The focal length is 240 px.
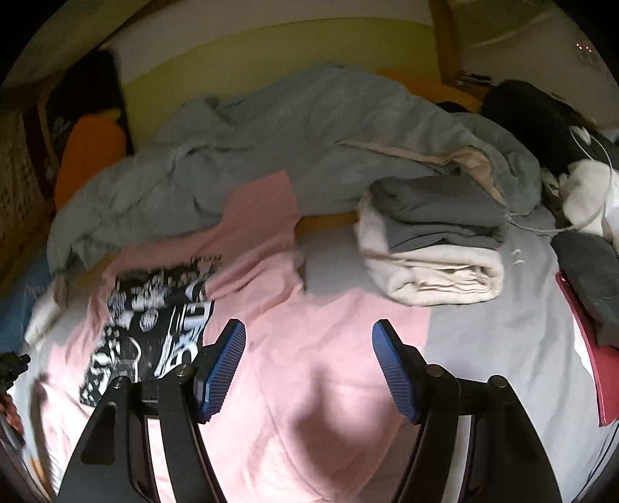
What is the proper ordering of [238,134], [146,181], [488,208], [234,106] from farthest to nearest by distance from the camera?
[234,106]
[238,134]
[146,181]
[488,208]

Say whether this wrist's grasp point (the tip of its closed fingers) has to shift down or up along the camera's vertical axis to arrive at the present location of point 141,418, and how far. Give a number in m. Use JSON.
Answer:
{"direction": "down", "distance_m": 0.019}

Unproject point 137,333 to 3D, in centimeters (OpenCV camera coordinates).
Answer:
(-25.6, 10.8, 27.3)

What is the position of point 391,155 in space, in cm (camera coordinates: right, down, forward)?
(16.5, -21.2, 42.6)

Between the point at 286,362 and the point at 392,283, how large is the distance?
140 mm

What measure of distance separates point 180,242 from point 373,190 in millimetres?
359

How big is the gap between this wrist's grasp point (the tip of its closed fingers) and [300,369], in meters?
0.098

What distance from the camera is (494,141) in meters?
0.374

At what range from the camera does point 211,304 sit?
0.975 feet

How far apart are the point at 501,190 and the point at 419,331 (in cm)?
33.6

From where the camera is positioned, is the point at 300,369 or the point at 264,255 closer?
the point at 300,369

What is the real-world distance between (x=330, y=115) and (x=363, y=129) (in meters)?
0.113

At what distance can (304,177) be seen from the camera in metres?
0.411

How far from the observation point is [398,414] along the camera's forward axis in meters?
0.159

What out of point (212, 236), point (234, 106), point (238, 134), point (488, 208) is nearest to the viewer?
point (488, 208)

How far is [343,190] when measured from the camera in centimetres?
40.0

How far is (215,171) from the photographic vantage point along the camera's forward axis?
0.448m

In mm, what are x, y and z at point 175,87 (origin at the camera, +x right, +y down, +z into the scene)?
(-540, -694, 647)

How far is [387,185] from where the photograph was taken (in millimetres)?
275

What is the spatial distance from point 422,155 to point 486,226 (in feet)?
0.873

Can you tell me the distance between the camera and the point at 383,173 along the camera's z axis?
0.403 metres

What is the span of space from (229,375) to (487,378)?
219mm

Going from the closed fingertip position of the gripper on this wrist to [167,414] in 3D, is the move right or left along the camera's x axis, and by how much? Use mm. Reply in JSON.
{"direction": "left", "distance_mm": 44}

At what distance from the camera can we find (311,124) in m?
0.549

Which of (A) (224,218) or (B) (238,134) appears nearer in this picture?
(A) (224,218)

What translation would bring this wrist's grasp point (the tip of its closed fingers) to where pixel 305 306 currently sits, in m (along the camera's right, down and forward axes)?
(-0.006, 0.015, 0.136)

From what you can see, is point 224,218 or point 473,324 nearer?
point 473,324
